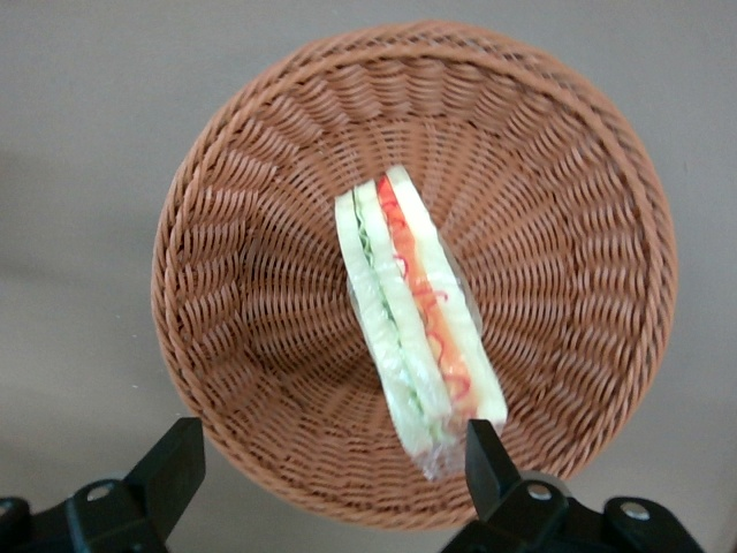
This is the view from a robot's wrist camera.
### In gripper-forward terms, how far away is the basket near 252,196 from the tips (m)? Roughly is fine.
Estimated 0.13 m.

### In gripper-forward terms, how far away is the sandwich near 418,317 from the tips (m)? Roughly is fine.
Estimated 0.05 m.

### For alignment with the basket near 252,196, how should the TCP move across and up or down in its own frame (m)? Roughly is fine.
Shift 0.06 m to the left and 0.09 m up.

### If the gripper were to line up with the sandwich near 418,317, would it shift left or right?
I'd say right.

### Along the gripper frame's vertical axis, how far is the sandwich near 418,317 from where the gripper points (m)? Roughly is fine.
Move 0.03 m up.

